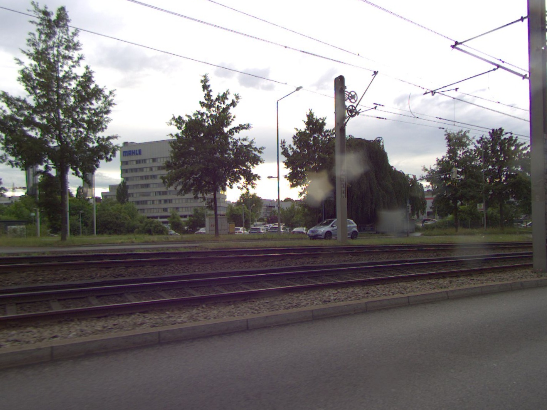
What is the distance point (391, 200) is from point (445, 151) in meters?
10.5

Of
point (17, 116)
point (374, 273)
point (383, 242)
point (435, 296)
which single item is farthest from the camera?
point (17, 116)

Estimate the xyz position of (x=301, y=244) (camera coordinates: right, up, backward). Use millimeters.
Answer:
(1105, -1538, -15400)

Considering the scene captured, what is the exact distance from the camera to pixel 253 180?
28.6m

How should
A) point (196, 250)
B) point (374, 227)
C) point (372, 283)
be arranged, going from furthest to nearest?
1. point (374, 227)
2. point (196, 250)
3. point (372, 283)

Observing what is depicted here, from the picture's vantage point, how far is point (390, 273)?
32.4ft

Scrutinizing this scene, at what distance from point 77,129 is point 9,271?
1514 centimetres

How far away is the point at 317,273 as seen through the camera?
33.7 feet

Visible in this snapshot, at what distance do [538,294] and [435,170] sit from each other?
39.6m

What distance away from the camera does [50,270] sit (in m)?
7.81

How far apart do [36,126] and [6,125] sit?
2213 mm

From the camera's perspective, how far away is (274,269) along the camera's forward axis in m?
10.4

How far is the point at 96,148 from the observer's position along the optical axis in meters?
21.1

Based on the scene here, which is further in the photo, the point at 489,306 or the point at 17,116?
the point at 17,116

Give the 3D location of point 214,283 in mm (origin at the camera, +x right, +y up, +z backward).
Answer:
(-1328, -1667, -8307)

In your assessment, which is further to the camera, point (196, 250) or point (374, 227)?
point (374, 227)

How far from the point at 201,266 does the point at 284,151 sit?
82.8ft

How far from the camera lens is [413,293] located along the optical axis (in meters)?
6.96

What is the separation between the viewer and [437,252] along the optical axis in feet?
51.1

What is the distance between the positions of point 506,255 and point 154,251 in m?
14.1

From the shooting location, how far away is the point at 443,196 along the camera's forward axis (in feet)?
155

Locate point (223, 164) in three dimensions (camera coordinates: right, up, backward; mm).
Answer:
(-3727, 2861, -27652)
